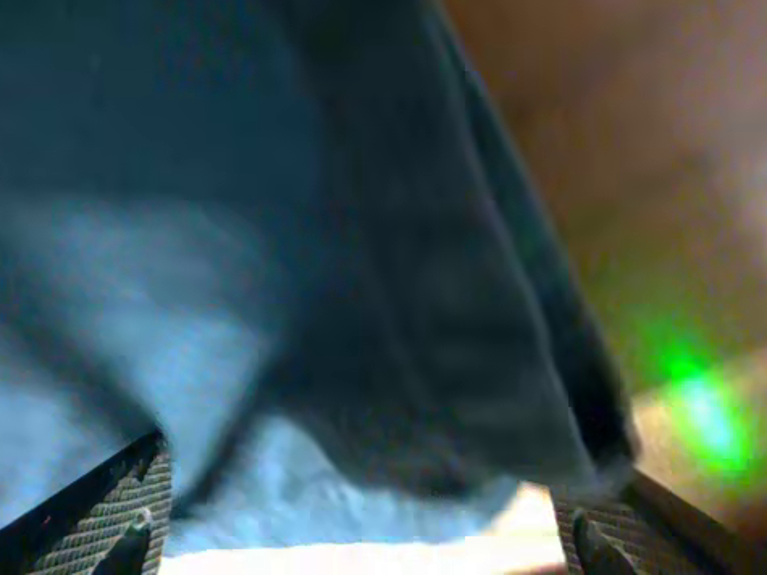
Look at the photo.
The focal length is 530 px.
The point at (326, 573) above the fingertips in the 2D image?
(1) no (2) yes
(1) no
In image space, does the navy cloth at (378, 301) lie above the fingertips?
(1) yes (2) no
(1) yes
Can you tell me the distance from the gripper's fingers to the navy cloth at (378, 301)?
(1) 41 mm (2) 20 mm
(1) 41 mm
